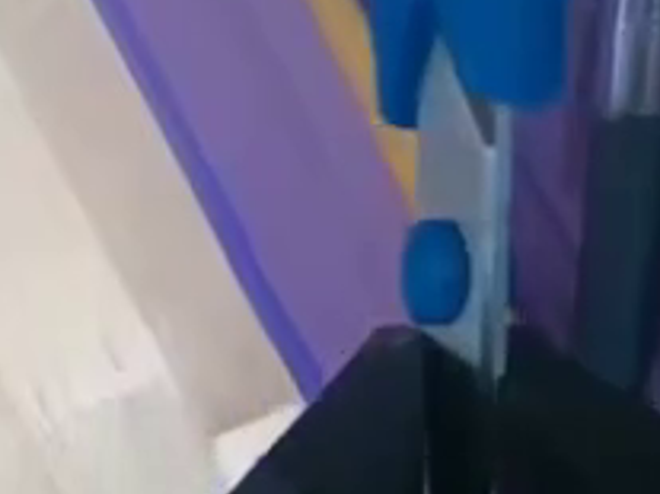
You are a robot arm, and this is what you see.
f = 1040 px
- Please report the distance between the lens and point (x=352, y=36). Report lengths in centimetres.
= 16.3
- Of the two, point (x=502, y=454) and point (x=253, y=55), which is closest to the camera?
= point (x=502, y=454)
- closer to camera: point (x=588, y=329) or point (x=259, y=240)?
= point (x=588, y=329)
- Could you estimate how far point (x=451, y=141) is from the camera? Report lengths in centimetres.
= 9.1
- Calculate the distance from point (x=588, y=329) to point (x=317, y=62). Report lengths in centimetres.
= 6.4
